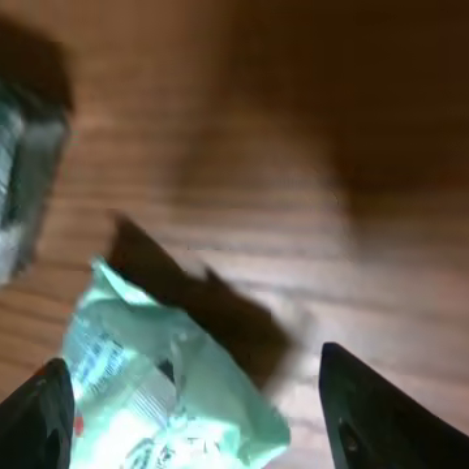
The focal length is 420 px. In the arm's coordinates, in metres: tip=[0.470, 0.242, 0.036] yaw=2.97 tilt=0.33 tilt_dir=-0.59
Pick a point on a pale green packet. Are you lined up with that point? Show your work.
Pale green packet: pixel (175, 412)
Going straight down, the gripper lands at: (226, 301)
Error right in the image: about -0.005 m
Error up in the image: about -0.016 m
Image right, in the arm's axes = (cos(yaw), sin(yaw)) = (cos(2.97), sin(2.97)) = (-0.985, 0.171)
Image up, in the arm's axes = (-sin(yaw), cos(yaw)) = (-0.171, -0.985)
Move = error right * image right + error up * image up = -0.005 * (-0.985, 0.171) + (-0.016) * (-0.171, -0.985) = (0.008, 0.015) m
New position = tip + move = (0.470, 0.242) + (0.008, 0.015) = (0.478, 0.257) m
Distance to move = sqrt(0.008^2 + 0.015^2) = 0.017 m
Lined up (within 0.02 m)? 0.017 < 0.02, so yes
